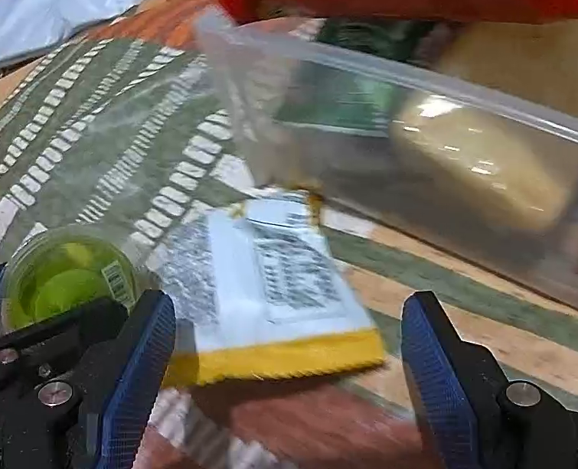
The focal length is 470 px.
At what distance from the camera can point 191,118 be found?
21.6cm

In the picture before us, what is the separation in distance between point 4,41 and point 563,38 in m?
0.731

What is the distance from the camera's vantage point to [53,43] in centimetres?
53.7

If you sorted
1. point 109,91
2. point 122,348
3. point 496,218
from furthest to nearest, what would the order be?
point 109,91 > point 496,218 > point 122,348

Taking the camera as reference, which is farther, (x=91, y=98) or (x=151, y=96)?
(x=91, y=98)

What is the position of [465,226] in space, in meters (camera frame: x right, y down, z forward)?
(0.054, -0.002, 0.137)

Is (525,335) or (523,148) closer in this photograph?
(523,148)

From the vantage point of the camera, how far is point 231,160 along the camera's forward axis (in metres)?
0.202

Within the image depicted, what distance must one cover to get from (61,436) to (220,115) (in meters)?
0.171

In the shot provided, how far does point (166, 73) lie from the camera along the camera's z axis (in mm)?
231

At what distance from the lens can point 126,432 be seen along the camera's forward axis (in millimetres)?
78

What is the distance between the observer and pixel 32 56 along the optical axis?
55.9 centimetres

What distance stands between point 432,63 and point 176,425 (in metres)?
0.138

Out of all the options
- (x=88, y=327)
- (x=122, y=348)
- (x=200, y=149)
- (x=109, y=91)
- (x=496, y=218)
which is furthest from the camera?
(x=109, y=91)

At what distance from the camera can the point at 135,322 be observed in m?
0.102

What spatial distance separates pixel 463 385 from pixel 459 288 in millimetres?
71

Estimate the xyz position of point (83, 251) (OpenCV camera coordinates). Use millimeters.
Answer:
(-78, 8, 169)

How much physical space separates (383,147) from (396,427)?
3.21 inches

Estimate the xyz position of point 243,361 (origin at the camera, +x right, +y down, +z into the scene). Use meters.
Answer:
(-0.012, 0.035, 0.126)

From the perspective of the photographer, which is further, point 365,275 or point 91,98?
point 91,98

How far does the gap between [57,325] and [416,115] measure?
12.4cm

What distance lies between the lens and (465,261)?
152 millimetres

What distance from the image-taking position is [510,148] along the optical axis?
100 millimetres
